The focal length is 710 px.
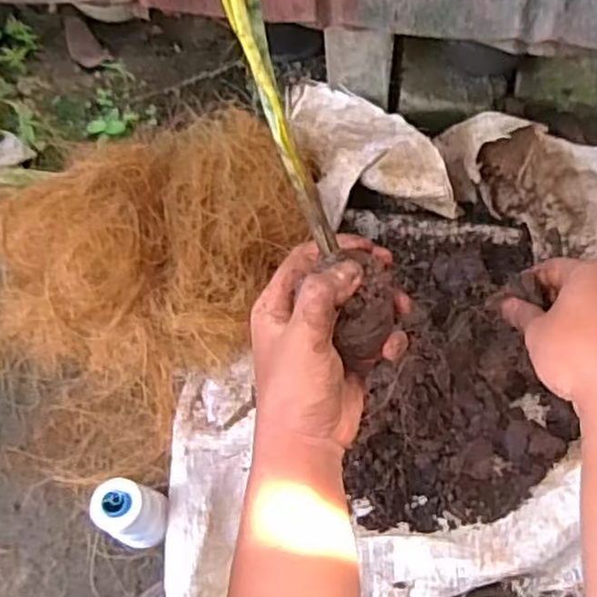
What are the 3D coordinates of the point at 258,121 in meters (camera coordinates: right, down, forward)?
(-0.041, -0.193, 0.806)

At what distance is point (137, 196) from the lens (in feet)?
2.399

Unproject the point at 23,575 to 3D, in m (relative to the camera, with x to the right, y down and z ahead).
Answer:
(-0.279, 0.286, 0.750)

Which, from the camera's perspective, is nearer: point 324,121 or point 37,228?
point 37,228

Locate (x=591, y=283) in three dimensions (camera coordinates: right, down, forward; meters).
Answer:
(0.183, -0.009, 0.426)

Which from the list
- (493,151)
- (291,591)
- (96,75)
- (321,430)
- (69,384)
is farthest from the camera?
(96,75)

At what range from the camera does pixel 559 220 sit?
2.780 ft

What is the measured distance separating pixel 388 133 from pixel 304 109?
106mm

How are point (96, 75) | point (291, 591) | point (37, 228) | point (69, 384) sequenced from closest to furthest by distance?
1. point (291, 591)
2. point (37, 228)
3. point (69, 384)
4. point (96, 75)

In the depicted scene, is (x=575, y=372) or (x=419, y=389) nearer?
(x=575, y=372)

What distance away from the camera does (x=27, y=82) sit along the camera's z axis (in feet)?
3.307

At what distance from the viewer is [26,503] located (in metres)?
0.775

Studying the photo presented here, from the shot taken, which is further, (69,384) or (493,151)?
(493,151)

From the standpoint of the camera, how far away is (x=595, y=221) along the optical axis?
839 millimetres

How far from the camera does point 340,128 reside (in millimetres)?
893

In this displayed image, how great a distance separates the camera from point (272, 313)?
442 mm

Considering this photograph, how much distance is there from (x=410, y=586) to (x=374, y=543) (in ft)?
0.185

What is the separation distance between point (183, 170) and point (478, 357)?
14.76 inches

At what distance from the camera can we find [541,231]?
0.843 m

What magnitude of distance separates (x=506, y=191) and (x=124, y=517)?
58.1 centimetres

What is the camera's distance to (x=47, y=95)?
100.9 cm

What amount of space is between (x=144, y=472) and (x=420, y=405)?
30.0 centimetres

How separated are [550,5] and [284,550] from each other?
1.725ft
